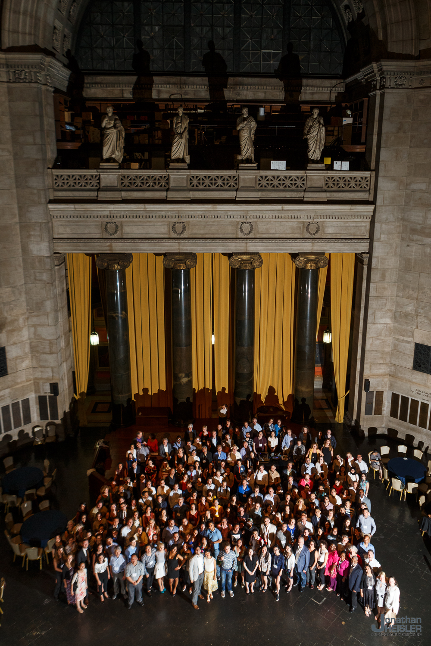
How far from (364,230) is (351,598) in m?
10.7

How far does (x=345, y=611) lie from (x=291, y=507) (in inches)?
96.2

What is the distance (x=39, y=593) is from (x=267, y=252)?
11.3m

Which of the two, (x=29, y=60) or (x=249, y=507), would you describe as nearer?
(x=249, y=507)

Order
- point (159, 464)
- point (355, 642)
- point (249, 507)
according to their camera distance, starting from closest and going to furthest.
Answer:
point (355, 642)
point (249, 507)
point (159, 464)

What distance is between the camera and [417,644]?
10.0 m

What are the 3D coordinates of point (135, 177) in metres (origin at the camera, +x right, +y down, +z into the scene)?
(-2.49, -4.55, 15.93)

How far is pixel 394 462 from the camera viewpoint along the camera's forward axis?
48.9ft

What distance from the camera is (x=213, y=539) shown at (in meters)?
11.2

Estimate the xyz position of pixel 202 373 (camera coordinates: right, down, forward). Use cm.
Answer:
(-47, 187, 1892)

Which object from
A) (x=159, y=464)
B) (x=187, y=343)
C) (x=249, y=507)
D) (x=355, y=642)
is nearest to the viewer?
(x=355, y=642)

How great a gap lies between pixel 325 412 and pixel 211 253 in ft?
24.5

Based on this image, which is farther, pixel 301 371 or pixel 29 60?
pixel 301 371

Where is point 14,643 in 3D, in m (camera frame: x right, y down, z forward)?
(-3.94, 6.29, 10.02)

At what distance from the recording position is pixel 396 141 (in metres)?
15.6

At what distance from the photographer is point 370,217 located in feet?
53.5

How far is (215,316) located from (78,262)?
5.20m

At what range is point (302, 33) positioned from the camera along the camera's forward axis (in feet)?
61.2

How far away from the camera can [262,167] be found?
1612 centimetres

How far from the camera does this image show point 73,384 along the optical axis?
719 inches

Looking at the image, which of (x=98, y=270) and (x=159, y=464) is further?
(x=98, y=270)

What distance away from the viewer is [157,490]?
13.0m

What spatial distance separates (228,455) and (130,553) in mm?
4567
